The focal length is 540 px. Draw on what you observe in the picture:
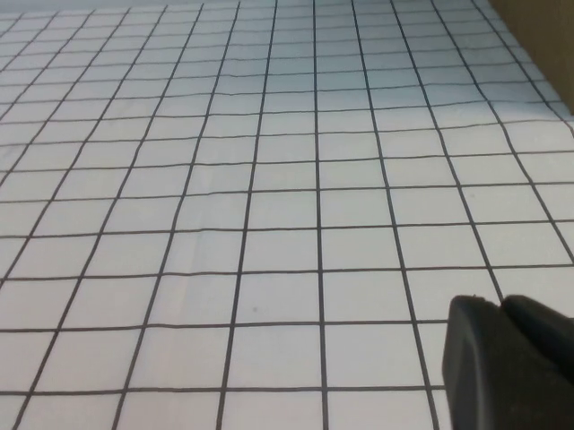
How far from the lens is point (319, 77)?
0.50 m

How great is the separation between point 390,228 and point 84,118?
30.1 cm

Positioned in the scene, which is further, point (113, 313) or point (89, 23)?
point (89, 23)

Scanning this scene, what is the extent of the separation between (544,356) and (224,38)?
56.7cm

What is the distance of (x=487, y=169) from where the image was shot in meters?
0.37

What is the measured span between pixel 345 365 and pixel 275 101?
0.912 ft

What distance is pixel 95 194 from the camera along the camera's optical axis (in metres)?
0.39

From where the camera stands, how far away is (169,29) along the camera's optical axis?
0.63m

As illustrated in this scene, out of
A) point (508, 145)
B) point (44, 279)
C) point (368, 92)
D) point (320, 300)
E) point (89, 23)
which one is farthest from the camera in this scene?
point (89, 23)

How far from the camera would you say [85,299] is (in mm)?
314

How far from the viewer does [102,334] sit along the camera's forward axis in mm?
293

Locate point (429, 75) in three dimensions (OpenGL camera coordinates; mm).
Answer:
(123, 127, -481)

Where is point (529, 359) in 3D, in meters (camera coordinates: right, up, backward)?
(0.039, -0.023, -0.089)

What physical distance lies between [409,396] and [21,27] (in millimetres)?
669

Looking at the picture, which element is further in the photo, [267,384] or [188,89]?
[188,89]

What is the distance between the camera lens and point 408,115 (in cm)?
43.3

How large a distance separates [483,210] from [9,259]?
298mm

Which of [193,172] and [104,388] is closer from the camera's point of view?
[104,388]

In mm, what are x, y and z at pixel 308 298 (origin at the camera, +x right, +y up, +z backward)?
(11, -43, -295)

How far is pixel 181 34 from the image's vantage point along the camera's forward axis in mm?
616

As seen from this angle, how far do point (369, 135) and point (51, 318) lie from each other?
0.829ft

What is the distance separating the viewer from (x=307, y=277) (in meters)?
0.31

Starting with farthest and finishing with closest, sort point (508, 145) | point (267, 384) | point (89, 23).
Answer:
point (89, 23), point (508, 145), point (267, 384)
